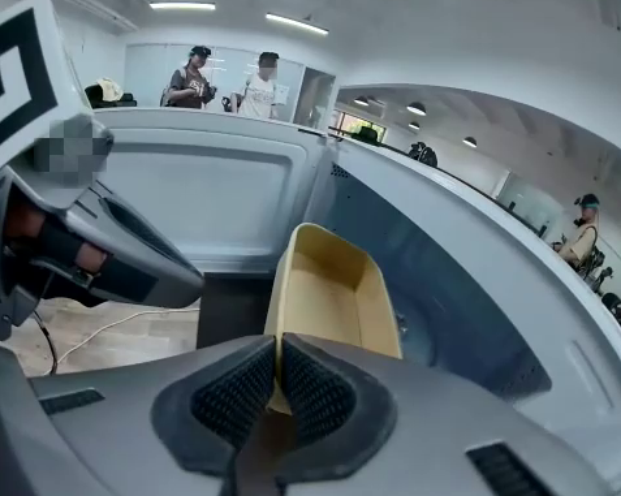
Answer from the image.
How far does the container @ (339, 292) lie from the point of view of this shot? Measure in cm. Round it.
Its depth is about 20 cm.
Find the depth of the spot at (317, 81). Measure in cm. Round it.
425 cm, roughly.
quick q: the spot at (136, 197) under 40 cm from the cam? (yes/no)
yes
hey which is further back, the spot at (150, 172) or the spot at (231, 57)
I think the spot at (231, 57).
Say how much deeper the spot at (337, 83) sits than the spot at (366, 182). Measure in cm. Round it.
Roughly 405 cm farther from the camera.
